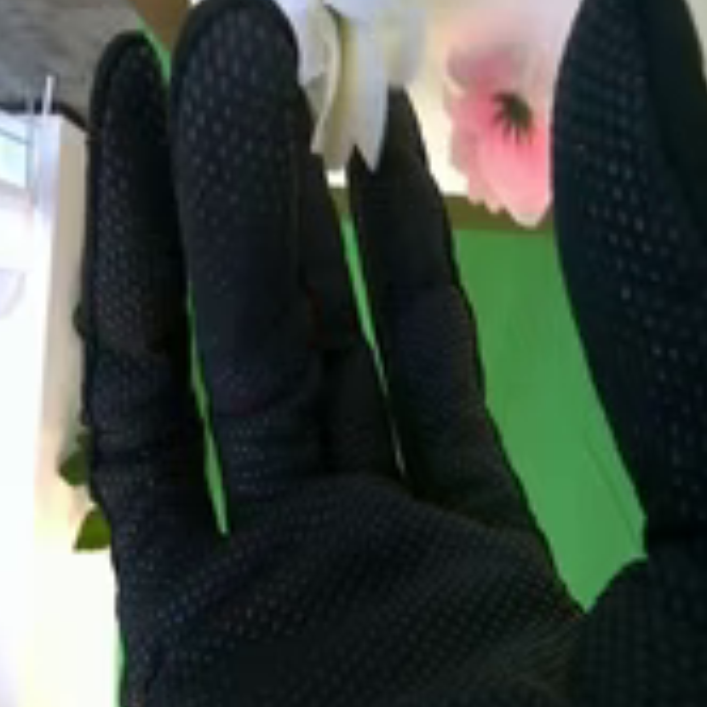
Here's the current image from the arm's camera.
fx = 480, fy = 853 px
Not the pixel distance, the real one: how far is the surface at <78, 662> from the surface at <564, 351> (metres)? Tell me briefly.

Straight line: 3.2 meters.

Pick the nearer of the surface at <564, 351> and the surface at <2, 436>. Answer in a sentence.

That would be the surface at <564, 351>.

How much distance lies between the surface at <44, 436> and the surface at <10, 364>, point to point (metres)? Tell me briefly.

Roughly 0.3 meters in a straight line.

What is the distance between the camera and the surface at <78, 662> (metres)? Answer in a sentence.

I'd say 2.9 meters.

What distance separates the surface at <44, 436> from the camera (metres)? Tell me briefly.

Close to 2.6 meters.

Depth to the surface at <2, 368>, please. Give it in metres. Tell me briefly.

2.6 meters, roughly.

